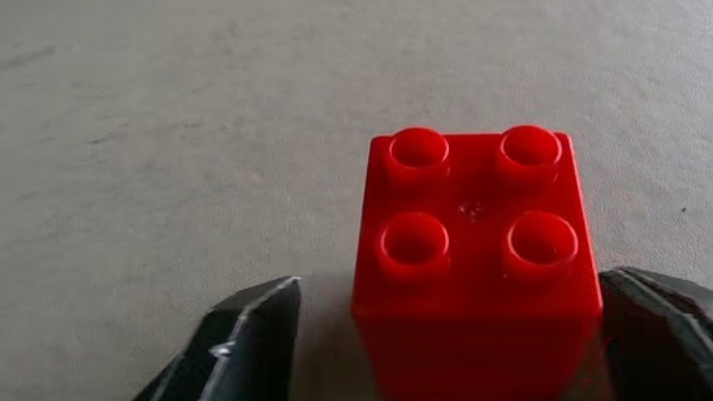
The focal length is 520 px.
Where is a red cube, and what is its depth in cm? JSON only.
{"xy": [478, 294], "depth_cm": 7.3}
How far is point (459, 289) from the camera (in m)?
0.073
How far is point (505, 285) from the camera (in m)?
0.073
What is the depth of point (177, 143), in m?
0.134
